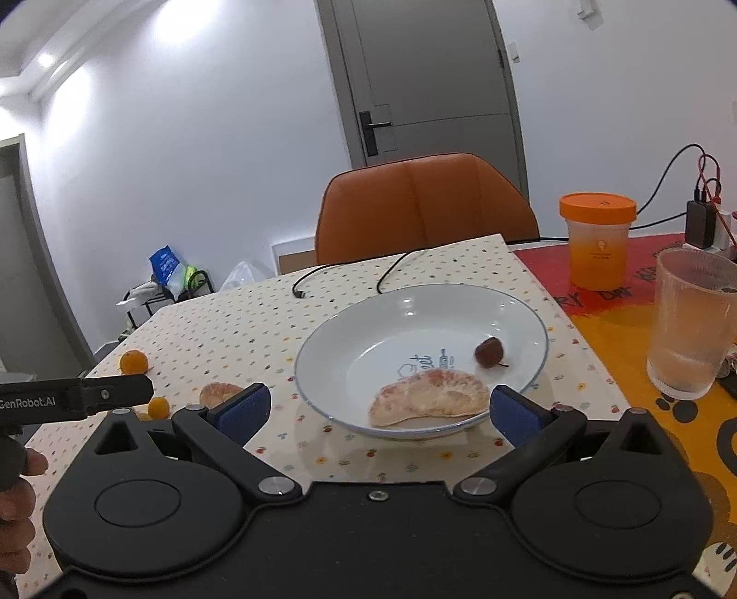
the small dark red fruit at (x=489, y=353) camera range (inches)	10
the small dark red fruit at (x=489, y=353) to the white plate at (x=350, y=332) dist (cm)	14
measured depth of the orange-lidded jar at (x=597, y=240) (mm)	330
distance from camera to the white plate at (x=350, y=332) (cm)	34
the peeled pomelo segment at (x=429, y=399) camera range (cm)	23
